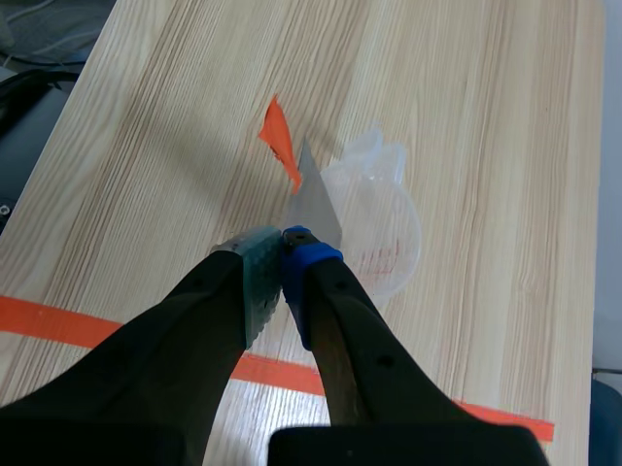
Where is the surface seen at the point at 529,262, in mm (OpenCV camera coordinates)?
(245, 37, 436)

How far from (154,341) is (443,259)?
354mm

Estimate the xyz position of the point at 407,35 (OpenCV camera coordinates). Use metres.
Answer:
(0.098, -0.213, 0.411)

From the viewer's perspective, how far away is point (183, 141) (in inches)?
11.61

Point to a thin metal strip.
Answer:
(313, 194)

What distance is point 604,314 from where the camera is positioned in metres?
0.925

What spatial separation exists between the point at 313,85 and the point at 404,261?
188mm

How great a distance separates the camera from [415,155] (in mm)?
390

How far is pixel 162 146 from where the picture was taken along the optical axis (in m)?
0.288

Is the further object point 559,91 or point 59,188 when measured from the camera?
point 559,91

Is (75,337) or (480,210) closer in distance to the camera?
(75,337)

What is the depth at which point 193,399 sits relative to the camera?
3.14 inches

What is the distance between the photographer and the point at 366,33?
0.387 meters

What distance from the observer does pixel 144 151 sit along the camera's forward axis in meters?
0.282

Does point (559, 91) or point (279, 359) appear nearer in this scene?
point (279, 359)

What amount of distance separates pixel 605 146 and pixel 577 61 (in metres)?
0.207

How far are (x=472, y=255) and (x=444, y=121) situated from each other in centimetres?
14.9

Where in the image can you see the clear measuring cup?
(381, 232)

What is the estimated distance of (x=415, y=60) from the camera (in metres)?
0.410

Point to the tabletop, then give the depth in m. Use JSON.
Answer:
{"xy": [176, 116], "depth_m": 0.295}
